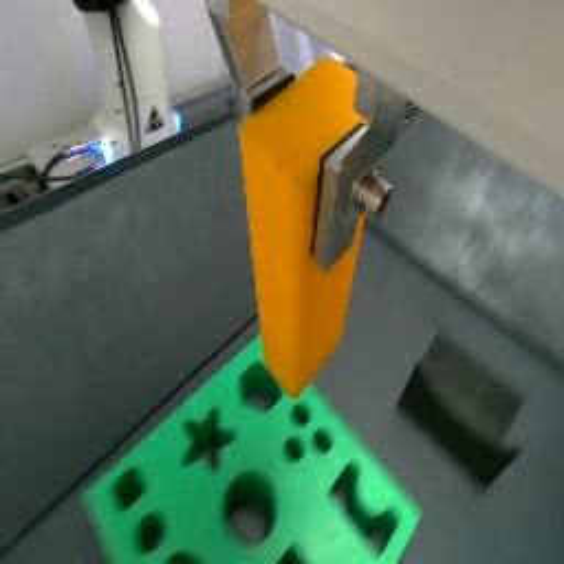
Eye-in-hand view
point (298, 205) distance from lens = 0.11 m
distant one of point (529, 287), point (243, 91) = point (529, 287)
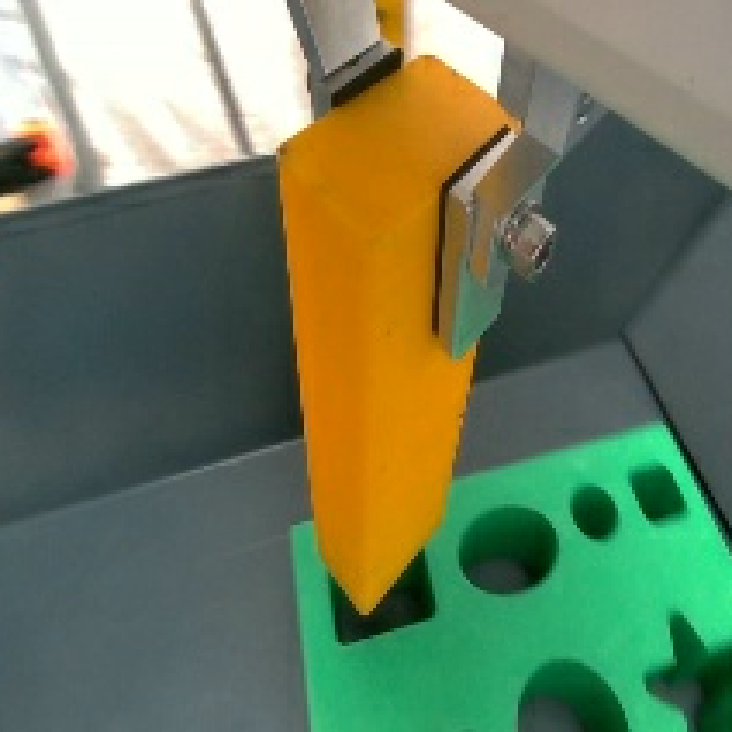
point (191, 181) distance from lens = 0.30 m
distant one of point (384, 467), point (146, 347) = point (146, 347)
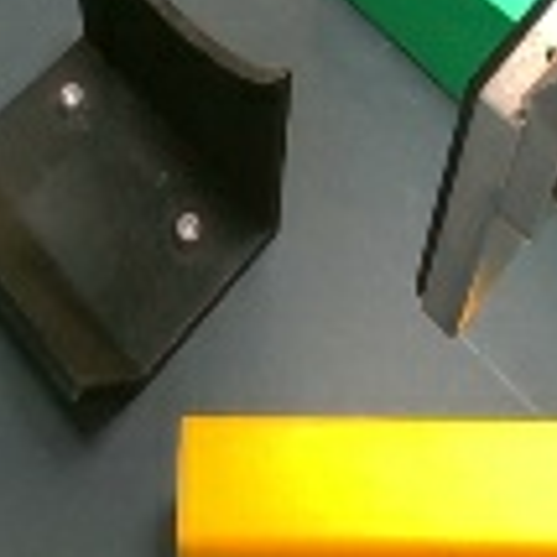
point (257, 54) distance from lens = 0.38 m
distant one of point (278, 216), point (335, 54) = point (335, 54)
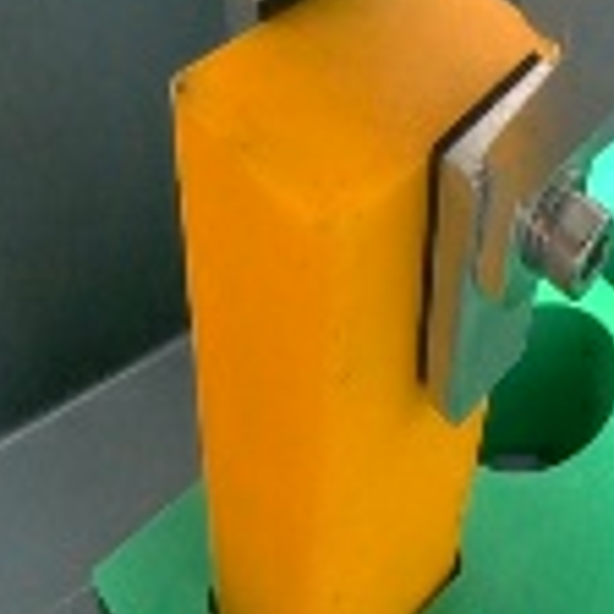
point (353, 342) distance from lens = 0.12 m
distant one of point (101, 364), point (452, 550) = point (101, 364)
